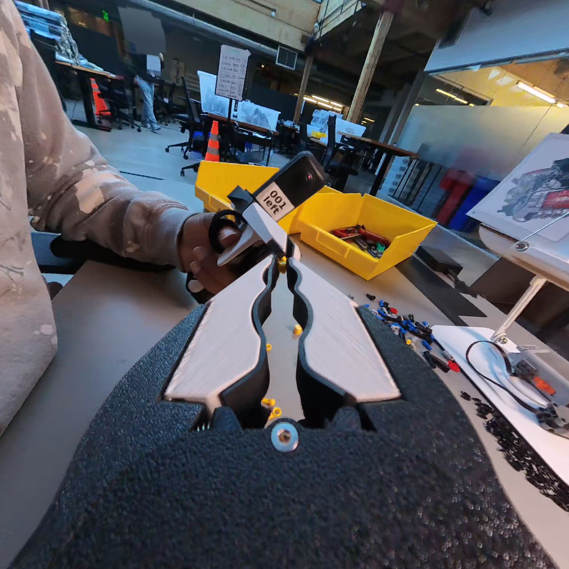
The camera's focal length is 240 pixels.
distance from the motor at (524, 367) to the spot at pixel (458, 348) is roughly 0.072 m
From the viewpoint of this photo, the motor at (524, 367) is 0.315 m away.
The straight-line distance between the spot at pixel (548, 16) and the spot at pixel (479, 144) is 1.426 m.
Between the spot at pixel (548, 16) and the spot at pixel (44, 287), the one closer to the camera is the spot at pixel (44, 287).
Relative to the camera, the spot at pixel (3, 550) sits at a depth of 0.124 m.
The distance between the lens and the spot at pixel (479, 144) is 3.996 m.
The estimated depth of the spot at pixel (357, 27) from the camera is 4.910 m.
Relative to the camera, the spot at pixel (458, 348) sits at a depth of 0.359 m.
